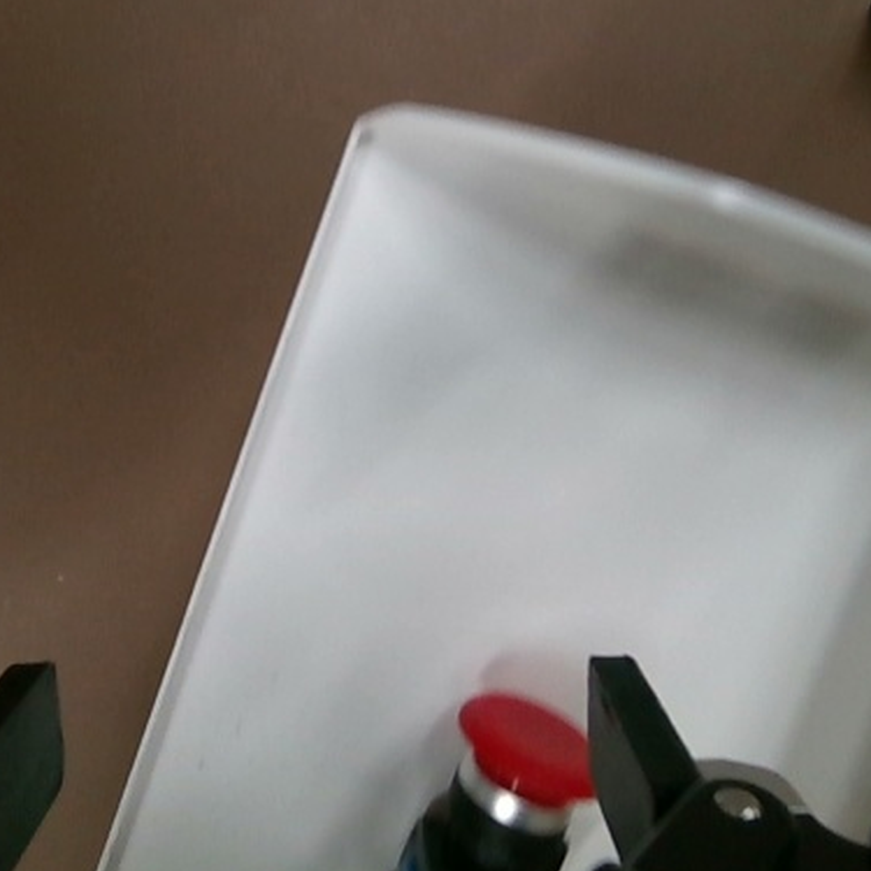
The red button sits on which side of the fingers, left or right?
right

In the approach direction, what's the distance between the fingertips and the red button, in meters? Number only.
0.041

